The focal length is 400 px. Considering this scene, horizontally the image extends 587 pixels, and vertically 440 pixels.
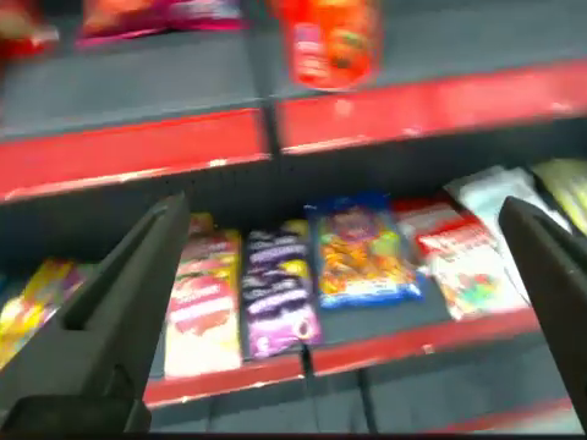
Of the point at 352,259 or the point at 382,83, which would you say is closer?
the point at 382,83

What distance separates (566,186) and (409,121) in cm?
64.2

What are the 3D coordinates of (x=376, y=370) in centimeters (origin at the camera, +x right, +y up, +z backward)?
(20.7, -37.5, -96.3)

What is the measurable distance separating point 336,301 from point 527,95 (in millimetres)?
402

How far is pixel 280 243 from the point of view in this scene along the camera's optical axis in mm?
724

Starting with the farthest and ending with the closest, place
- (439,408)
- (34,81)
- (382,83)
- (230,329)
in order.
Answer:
(439,408)
(230,329)
(34,81)
(382,83)

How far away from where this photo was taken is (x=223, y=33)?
1.393ft

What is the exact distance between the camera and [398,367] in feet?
3.170

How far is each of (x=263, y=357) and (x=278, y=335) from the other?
38 millimetres

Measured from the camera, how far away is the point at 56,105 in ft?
1.093

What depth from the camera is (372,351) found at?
0.604m

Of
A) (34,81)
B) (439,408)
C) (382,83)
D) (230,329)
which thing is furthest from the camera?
(439,408)

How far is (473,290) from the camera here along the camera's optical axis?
0.619 m

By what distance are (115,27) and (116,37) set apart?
0.038 feet

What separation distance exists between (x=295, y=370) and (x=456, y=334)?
26.2 centimetres

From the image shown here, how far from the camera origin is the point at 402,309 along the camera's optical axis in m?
0.622

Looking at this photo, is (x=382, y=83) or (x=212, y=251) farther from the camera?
(x=212, y=251)

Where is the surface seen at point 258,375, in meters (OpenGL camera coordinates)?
(-0.051, -0.234, -0.593)

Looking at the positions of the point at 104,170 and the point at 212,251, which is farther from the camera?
the point at 212,251

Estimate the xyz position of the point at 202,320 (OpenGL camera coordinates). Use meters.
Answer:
(-0.139, -0.157, -0.621)

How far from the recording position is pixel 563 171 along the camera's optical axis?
0.800 metres

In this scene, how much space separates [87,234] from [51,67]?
421 millimetres

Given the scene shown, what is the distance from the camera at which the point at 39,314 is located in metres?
0.679
